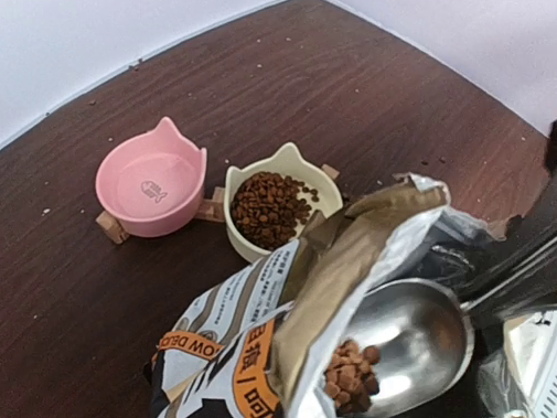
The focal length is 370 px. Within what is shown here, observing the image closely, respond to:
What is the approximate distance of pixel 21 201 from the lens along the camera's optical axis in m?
0.429

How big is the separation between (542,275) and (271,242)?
0.293 meters

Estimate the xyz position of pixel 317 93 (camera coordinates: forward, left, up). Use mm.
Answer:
(585, -62, 189)

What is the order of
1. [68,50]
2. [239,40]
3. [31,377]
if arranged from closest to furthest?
[31,377] < [68,50] < [239,40]

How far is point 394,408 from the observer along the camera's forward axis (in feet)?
0.440

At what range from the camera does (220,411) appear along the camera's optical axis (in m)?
0.135

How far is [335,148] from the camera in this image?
20.38 inches

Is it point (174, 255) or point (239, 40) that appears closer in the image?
point (174, 255)

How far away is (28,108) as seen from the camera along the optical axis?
0.506 meters

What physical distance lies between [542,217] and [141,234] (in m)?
0.376

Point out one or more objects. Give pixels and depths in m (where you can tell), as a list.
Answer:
- tabletop (45, 334): 0.339 m
- scoop (420, 334): 0.148 m
- bag (233, 389)

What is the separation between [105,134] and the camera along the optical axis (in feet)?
1.651

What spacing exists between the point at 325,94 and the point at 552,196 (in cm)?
50.0

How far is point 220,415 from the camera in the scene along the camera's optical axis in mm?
135

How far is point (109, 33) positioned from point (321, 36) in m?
0.405

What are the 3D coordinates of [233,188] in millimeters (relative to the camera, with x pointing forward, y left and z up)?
(401, 49, 23)

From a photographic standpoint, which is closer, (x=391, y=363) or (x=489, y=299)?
(x=489, y=299)

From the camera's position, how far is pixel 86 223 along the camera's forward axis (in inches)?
16.54
